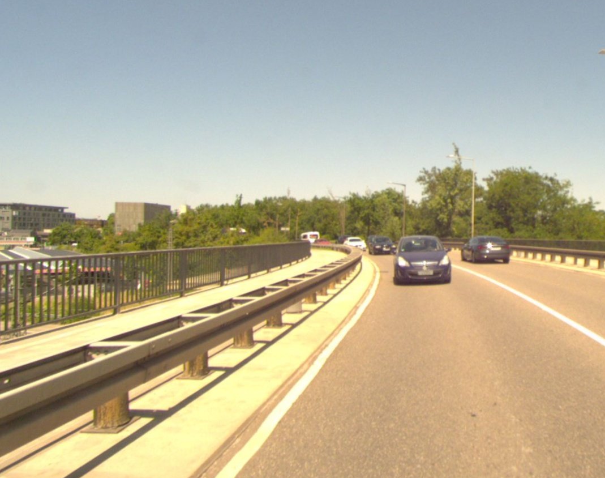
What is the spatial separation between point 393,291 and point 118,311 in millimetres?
7299

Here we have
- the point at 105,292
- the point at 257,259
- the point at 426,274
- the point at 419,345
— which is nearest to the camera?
the point at 419,345

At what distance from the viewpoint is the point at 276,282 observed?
16042 mm

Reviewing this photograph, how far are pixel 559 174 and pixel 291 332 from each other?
46219 millimetres

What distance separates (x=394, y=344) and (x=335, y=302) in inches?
164

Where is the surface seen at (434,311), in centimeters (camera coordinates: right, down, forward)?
(277, 151, 1042)

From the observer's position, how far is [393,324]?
931cm

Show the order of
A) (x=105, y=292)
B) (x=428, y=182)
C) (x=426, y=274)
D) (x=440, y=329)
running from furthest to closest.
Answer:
(x=428, y=182), (x=426, y=274), (x=105, y=292), (x=440, y=329)

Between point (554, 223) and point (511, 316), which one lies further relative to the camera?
point (554, 223)

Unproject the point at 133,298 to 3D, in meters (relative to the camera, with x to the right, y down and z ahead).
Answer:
(-2.67, 1.01, 9.90)

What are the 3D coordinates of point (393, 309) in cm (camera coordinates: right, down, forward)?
(202, 153, 1106)

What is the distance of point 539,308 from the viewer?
1001 cm

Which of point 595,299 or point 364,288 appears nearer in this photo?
point 595,299

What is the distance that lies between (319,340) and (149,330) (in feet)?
8.53

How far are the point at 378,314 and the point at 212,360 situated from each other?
19.1 ft

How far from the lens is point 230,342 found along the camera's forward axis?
560 cm

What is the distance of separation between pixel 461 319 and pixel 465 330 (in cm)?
107

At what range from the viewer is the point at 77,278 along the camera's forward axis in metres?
8.54

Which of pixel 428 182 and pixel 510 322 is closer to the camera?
pixel 510 322

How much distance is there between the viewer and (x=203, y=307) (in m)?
11.0

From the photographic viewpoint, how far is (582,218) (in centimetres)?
4426

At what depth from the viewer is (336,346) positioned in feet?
24.8

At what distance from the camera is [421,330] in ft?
28.1
